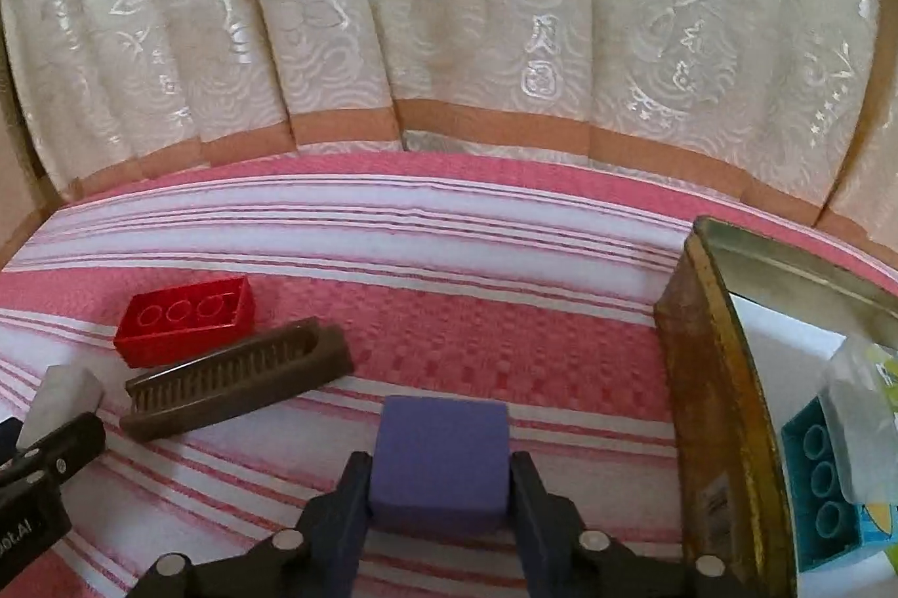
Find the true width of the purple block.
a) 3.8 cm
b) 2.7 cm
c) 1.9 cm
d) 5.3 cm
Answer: a)
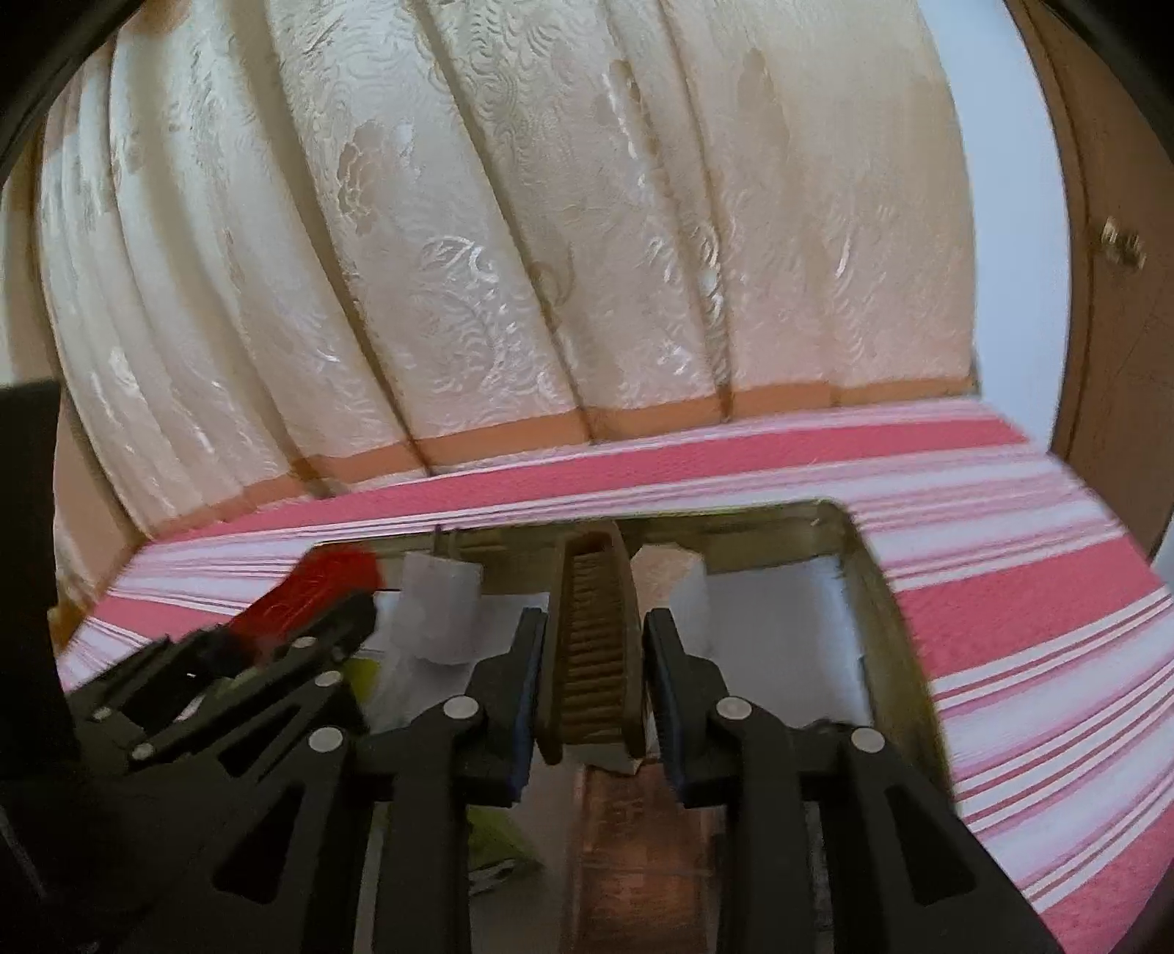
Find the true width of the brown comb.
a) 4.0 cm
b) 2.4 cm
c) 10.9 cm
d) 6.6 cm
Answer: b)
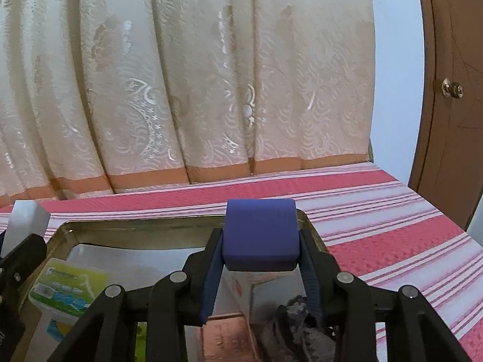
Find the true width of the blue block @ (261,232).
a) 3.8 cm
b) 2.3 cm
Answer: a)
